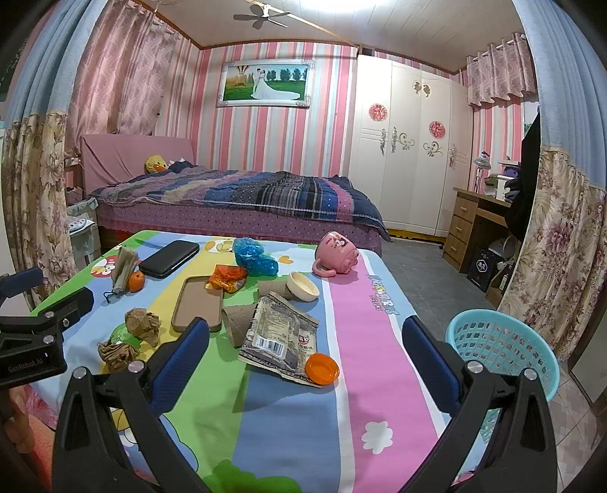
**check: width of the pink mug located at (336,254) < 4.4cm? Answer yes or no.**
No.

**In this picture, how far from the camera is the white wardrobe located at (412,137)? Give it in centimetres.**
Roughly 224.8cm.

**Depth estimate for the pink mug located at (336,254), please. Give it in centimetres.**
It's roughly 47.2cm from the lens.

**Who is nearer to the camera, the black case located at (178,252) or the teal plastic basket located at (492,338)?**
The teal plastic basket is closest.

